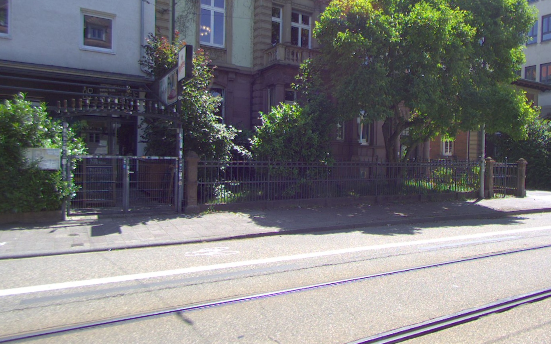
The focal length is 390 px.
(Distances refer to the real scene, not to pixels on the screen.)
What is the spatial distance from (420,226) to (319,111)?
513cm

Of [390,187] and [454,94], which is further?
[390,187]

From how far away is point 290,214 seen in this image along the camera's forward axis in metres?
10.7

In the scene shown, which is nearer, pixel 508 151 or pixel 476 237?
pixel 476 237

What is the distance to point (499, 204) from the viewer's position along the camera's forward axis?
45.4 ft

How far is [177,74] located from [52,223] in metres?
4.37

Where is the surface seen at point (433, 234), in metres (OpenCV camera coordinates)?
(3.40, 1.29, 8.32)

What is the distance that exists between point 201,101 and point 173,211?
306cm

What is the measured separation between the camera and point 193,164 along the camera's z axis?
10736 mm

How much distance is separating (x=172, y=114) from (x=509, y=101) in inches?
432

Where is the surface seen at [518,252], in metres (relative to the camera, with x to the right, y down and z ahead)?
(4.04, 1.28, 6.39)

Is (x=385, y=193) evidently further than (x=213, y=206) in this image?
Yes

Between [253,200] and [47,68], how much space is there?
27.2 ft

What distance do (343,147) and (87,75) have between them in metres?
10.9

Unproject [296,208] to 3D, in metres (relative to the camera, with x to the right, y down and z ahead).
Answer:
(0.61, 1.03, 11.55)

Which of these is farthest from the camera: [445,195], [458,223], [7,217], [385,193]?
[445,195]

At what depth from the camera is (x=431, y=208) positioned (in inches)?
492

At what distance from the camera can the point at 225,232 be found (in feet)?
27.7

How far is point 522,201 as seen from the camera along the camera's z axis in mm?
15033

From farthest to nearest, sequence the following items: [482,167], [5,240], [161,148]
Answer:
[482,167]
[161,148]
[5,240]

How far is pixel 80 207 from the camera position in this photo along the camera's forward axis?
10642mm

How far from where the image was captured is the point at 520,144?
23875mm

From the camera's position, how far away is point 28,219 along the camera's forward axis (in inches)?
348
